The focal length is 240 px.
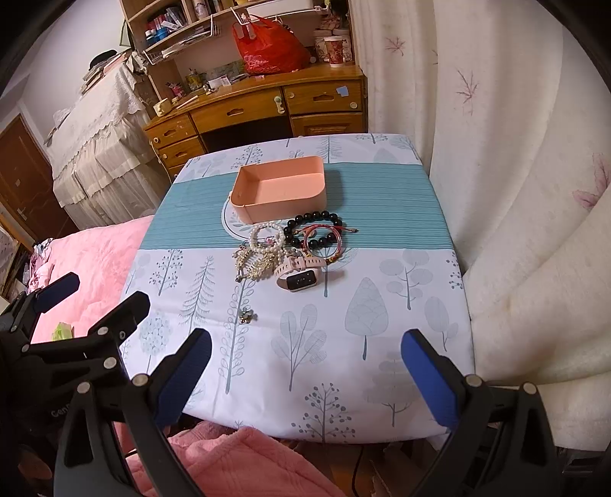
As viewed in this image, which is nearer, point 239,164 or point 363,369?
point 363,369

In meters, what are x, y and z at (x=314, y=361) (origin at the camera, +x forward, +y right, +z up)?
(0.286, 0.010, -0.128)

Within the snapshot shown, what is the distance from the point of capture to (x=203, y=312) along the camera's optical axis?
1.143 ft

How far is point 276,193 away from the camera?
0.460 m

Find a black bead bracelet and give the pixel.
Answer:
[315,229]

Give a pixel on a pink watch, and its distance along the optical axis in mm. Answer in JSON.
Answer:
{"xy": [298, 277], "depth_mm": 329}

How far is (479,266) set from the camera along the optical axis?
0.255 metres

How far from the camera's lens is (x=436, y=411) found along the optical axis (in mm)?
70

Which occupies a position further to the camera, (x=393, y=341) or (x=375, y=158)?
(x=375, y=158)

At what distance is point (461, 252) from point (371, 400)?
0.894 ft

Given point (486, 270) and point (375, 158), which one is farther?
point (375, 158)

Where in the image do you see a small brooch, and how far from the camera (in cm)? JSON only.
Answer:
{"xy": [247, 315], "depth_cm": 33.3}

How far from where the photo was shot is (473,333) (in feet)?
0.840

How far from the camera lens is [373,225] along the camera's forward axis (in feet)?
1.252

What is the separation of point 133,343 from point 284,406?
1.027 ft

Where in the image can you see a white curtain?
[516, 191]

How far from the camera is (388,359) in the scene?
0.887ft

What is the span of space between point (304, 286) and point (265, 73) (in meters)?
1.129

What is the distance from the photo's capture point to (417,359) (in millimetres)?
93

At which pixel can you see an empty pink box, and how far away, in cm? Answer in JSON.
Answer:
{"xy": [281, 187], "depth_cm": 46.7}

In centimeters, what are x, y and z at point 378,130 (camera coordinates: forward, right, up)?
(64.1, 23.1, 42.7)

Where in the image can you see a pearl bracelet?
(266,235)

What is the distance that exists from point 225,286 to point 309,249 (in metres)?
0.151
